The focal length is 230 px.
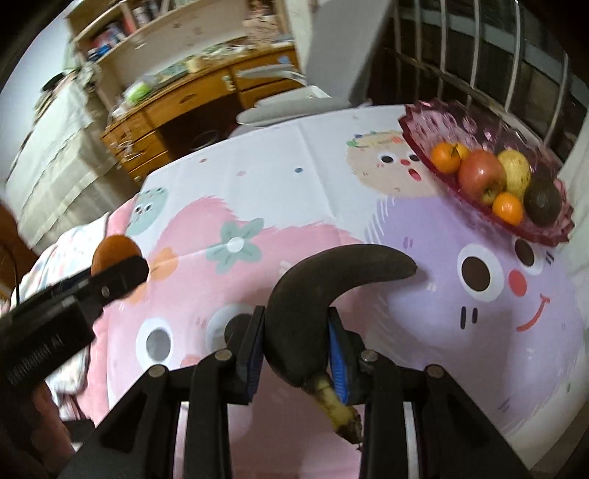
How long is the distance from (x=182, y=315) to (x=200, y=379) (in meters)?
0.192

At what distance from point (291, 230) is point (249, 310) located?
0.099m

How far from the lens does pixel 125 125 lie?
80.3cm

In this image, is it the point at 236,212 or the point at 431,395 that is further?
the point at 236,212

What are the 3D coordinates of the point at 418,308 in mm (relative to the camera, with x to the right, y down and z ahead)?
(113, 51, 182)

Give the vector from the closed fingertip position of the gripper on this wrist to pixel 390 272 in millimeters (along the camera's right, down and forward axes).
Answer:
(65, -23, 19)

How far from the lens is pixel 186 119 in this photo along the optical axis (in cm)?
120.9

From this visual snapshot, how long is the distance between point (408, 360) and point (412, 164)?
256mm

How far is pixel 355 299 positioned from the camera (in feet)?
0.656

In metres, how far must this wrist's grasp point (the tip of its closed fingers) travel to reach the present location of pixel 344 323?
0.079

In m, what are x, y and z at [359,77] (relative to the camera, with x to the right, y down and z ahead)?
(0.155, -0.425, 0.405)

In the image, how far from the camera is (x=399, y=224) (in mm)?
229

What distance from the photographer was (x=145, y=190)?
15.00 inches

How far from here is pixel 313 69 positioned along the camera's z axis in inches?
24.09

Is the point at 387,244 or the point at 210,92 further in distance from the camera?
the point at 210,92

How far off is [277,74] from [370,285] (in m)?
0.925

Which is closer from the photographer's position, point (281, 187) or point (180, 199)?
point (281, 187)

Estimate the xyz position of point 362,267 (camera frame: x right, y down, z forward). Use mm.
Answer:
(43, 9, 139)

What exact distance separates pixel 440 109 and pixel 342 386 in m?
0.397

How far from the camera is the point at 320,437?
14.3 cm

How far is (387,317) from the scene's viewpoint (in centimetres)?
18.5

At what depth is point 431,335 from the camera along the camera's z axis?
0.167 m

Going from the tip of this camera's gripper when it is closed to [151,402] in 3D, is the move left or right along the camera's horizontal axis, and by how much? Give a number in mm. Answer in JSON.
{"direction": "left", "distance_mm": 45}

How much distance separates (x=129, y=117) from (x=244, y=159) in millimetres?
1065

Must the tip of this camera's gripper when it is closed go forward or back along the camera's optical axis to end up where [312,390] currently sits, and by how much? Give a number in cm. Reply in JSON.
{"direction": "back", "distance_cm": 4.7}

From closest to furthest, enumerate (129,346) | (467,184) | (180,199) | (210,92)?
(467,184) < (129,346) < (180,199) < (210,92)

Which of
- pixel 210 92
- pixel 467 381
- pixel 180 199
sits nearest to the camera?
pixel 467 381
